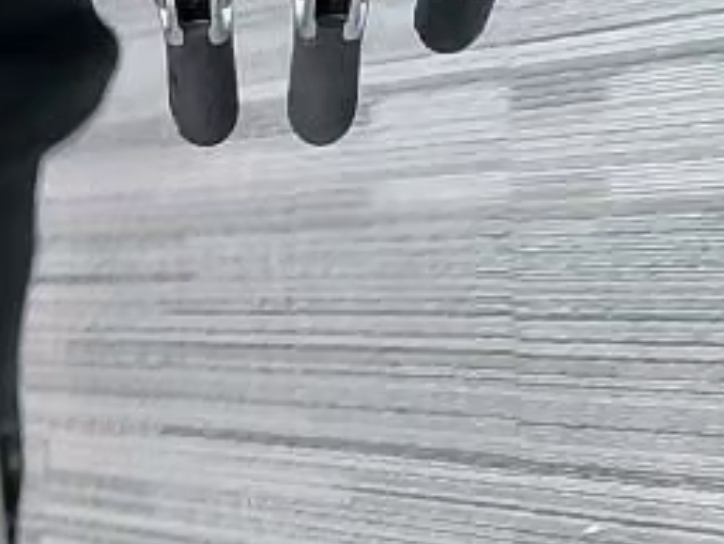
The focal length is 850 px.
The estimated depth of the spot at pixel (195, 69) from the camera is 15.4 cm.
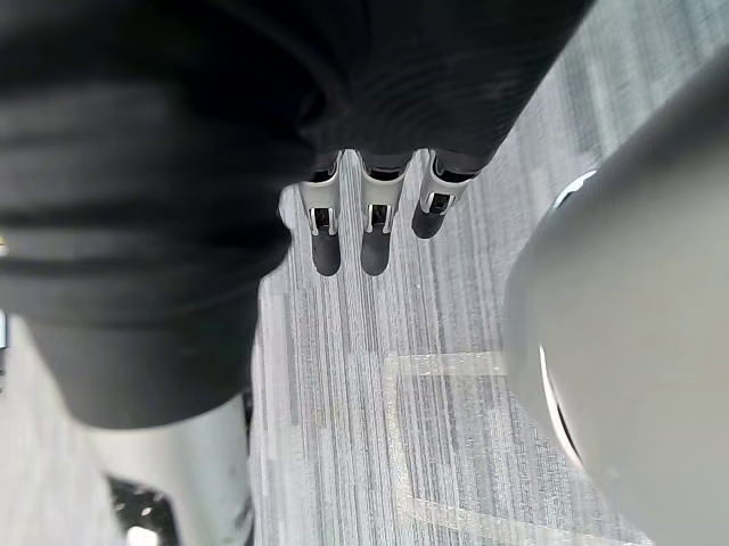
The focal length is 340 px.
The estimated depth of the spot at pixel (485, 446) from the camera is 54.9 cm.
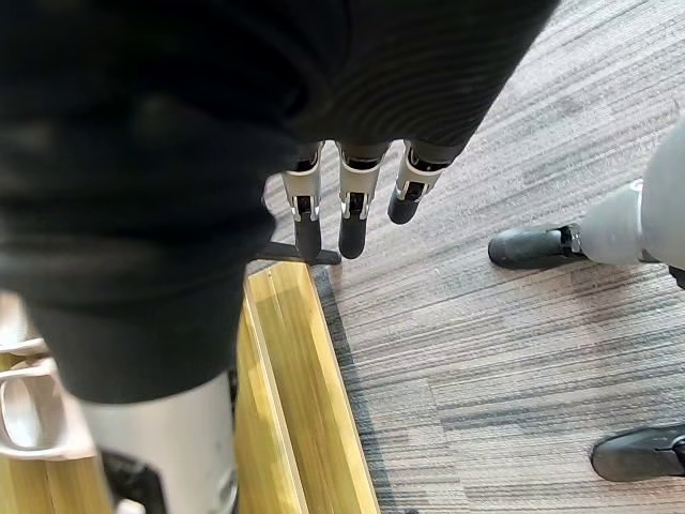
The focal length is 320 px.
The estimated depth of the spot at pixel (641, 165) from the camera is 43.4 cm.
